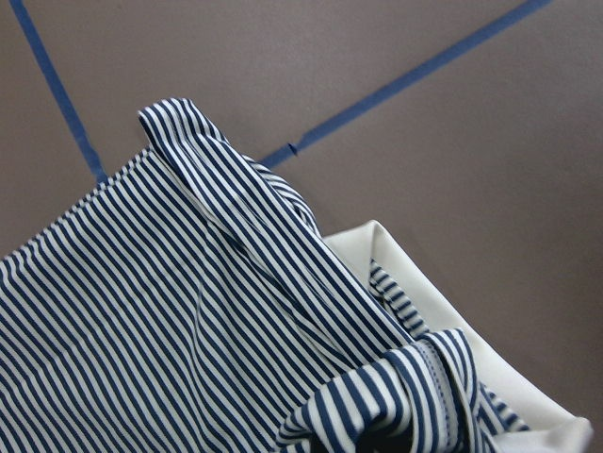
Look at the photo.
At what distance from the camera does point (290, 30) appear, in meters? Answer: roughly 0.331 m
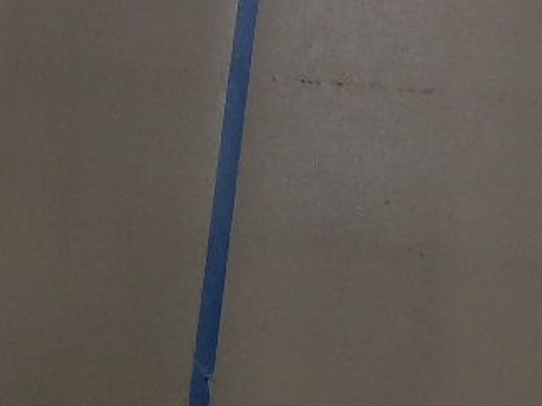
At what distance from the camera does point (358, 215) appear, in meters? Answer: roughly 0.368 m
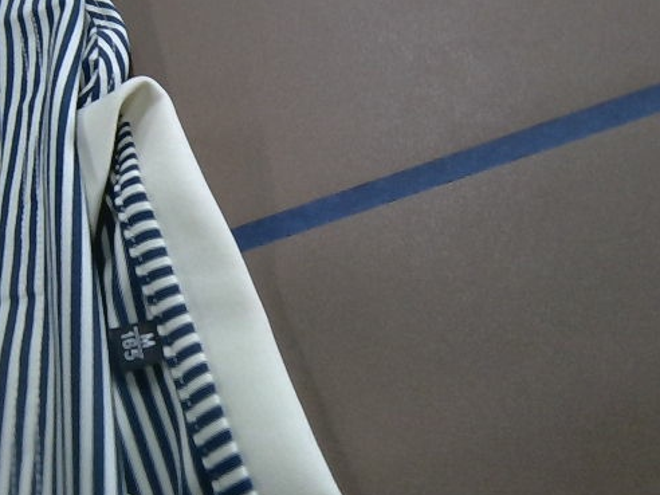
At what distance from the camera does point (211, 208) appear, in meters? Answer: roughly 0.198 m
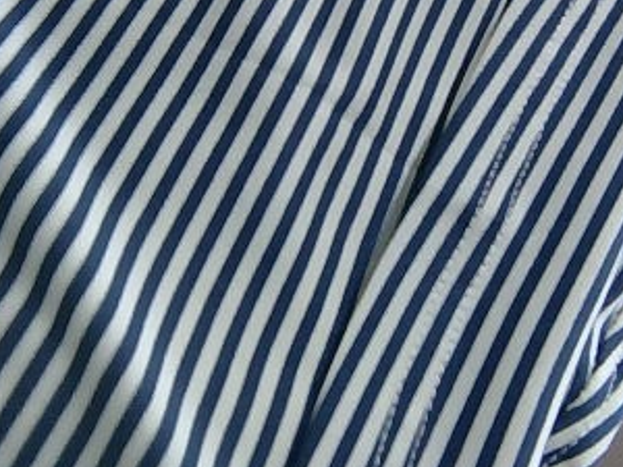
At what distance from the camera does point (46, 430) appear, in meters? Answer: roughly 0.167 m
